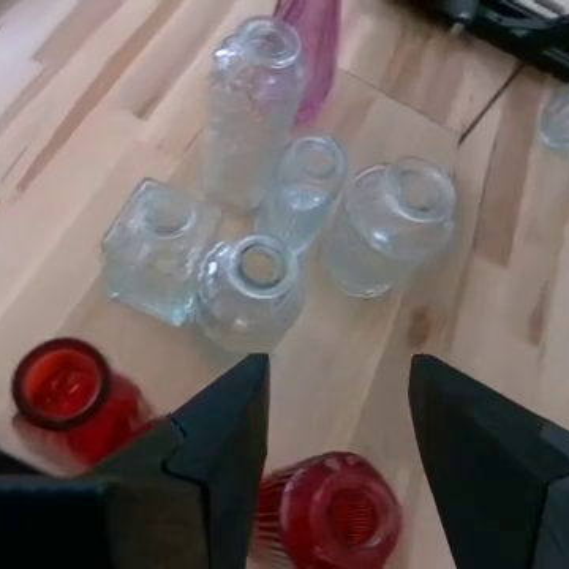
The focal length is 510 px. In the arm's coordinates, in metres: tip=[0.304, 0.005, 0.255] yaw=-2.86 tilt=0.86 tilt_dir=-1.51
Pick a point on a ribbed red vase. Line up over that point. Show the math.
Ribbed red vase: at (84, 410)
Spot straight below the gripper: (218, 497)
Error right in the image ≈ -0.069 m
Error up in the image ≈ 0.016 m
Image right, in the arm's axes = (cos(yaw), sin(yaw)) = (cos(-2.86), sin(-2.86)) = (-0.961, -0.278)
Image up, in the arm's axes = (-sin(yaw), cos(yaw)) = (0.278, -0.961)
Move = error right × image right + error up × image up = -0.069 × (-0.961, -0.278) + 0.016 × (0.278, -0.961) = (0.071, 0.004) m
Target = tip + move = (0.304, 0.005) + (0.071, 0.004) = (0.375, 0.009) m
Length of the move = √(0.071² + 0.004²) = 0.071 m
Lined up before the move (within 0.02 m)? 0.071 ≥ 0.02, so no
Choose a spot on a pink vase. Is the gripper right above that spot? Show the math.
Pink vase: at (320, 56)
Spot straight below the gripper: (218, 497)
Error right in the image ≈ 0.044 m
Error up in the image ≈ 0.308 m
Image right, in the arm's axes = (cos(yaw), sin(yaw)) = (cos(-2.86), sin(-2.86)) = (-0.961, -0.278)
Image up, in the arm's axes = (-sin(yaw), cos(yaw)) = (0.278, -0.961)
Move = error right × image right + error up × image up = 0.044 × (-0.961, -0.278) + 0.308 × (0.278, -0.961) = (0.043, -0.308) m
Target = tip + move = (0.304, 0.005) + (0.043, -0.308) = (0.347, -0.303) m
Length of the move = √(0.043² + (-0.308)²) = 0.311 m
Lined up (within 0.02 m)? 0.311 ≥ 0.02, so no
